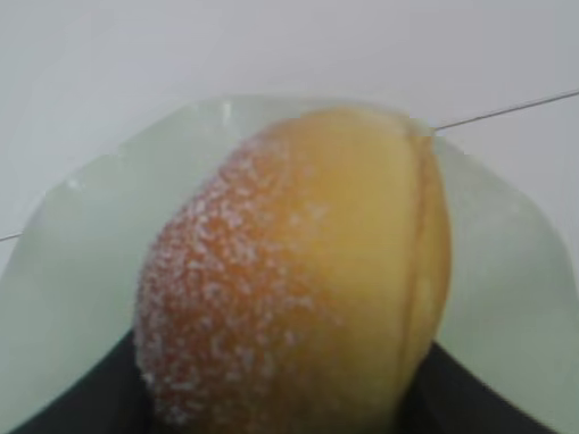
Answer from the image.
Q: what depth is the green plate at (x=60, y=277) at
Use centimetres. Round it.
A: 22 centimetres.
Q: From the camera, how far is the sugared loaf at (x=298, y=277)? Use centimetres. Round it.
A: 7 centimetres.
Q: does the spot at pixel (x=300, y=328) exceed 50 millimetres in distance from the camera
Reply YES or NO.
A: YES.
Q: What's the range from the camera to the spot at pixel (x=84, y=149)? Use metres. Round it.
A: 0.29 metres.
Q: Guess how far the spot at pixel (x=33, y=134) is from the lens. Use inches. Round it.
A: 12 inches.
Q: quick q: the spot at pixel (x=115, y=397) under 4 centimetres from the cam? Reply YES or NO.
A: NO.
